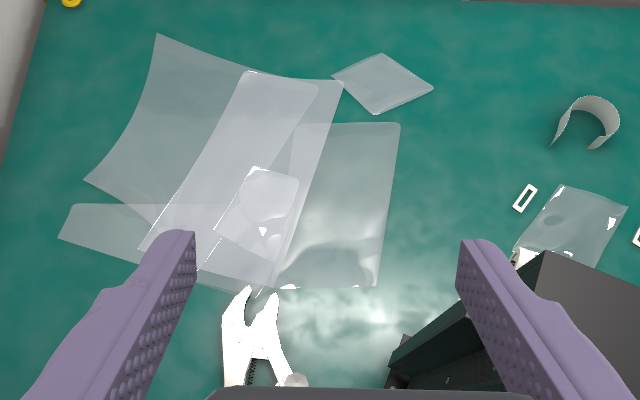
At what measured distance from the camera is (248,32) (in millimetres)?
625

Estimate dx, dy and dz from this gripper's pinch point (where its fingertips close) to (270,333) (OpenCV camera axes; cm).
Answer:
(-4.7, 10.2, 31.7)

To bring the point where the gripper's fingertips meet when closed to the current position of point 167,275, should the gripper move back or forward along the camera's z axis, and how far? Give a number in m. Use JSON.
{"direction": "back", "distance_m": 0.032}

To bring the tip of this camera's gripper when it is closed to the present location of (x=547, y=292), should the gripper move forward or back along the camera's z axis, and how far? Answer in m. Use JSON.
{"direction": "forward", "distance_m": 0.081}

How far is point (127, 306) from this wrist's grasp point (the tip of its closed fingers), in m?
0.066

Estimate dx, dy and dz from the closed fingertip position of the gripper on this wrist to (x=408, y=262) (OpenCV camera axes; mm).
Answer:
(84, 43, 358)

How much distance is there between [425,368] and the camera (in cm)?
40.8

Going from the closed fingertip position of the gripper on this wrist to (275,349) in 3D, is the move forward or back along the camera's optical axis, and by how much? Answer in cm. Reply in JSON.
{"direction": "forward", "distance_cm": 30.9}

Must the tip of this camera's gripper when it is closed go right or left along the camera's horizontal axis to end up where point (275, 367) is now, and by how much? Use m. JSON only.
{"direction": "left", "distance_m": 0.041}

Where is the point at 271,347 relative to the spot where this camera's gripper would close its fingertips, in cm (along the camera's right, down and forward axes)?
(-4.5, 11.2, 30.9)

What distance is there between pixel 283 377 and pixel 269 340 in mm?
34

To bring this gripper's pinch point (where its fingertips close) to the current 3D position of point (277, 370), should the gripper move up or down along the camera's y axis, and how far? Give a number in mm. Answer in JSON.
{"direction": "down", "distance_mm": 131}

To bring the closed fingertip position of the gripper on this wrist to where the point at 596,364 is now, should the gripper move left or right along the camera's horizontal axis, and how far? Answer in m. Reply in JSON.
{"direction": "right", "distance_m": 0.052}

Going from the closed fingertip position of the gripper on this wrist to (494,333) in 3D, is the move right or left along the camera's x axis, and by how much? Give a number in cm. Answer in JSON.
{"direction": "right", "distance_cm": 4.1}

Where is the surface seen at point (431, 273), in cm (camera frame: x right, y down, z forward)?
(10.8, 7.1, 52.2)

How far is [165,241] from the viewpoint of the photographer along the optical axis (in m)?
0.153

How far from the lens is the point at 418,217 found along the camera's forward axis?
544mm

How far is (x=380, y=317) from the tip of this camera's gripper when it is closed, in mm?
353
